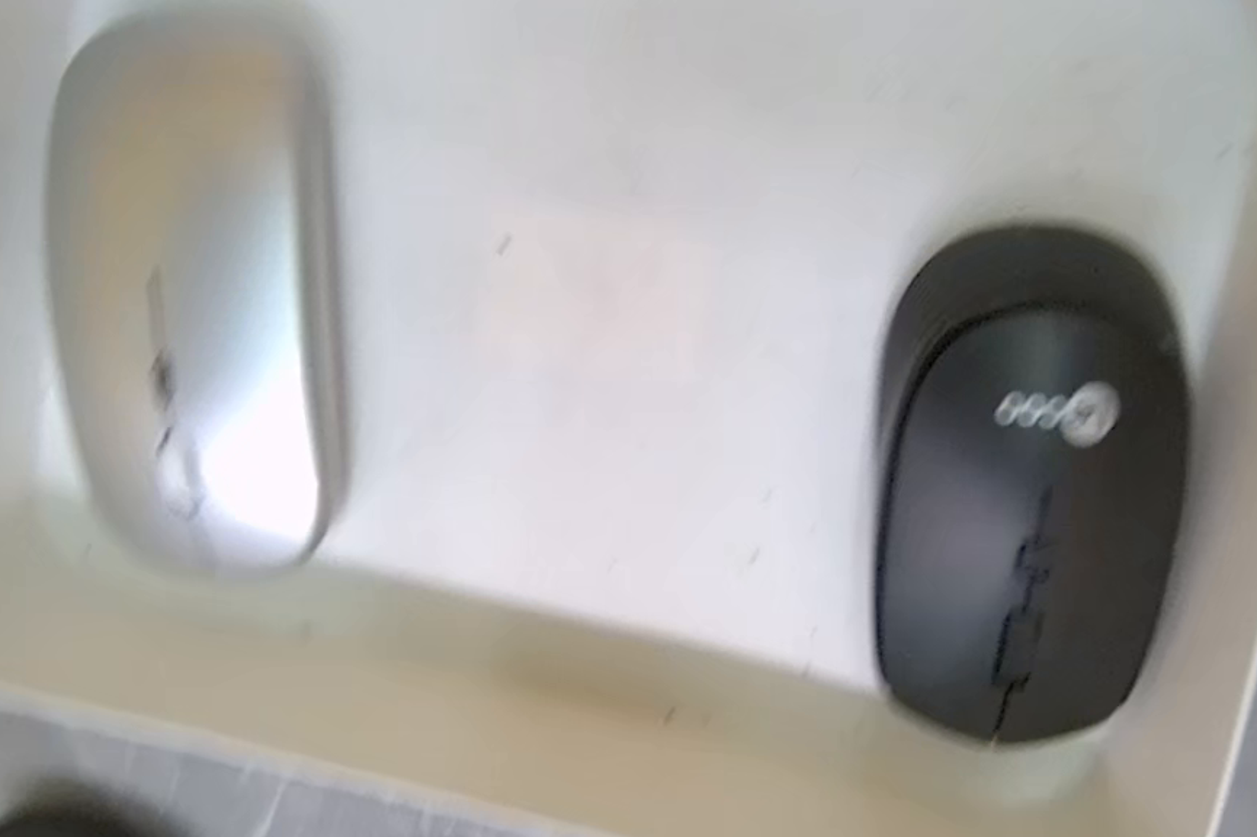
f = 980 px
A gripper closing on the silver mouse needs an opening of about 5.9 cm.
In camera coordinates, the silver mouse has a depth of 20.3 cm.
